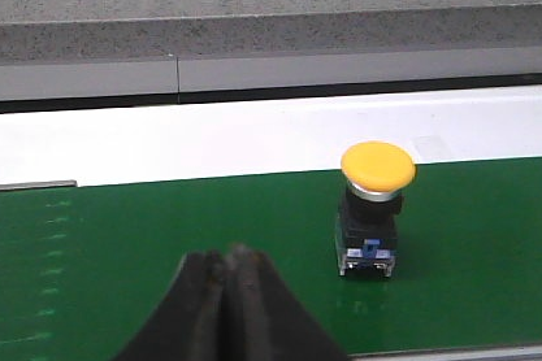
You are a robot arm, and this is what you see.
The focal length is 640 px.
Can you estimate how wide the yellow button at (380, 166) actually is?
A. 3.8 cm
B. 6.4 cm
A
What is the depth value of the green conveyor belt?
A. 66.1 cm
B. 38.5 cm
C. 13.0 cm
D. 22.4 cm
B
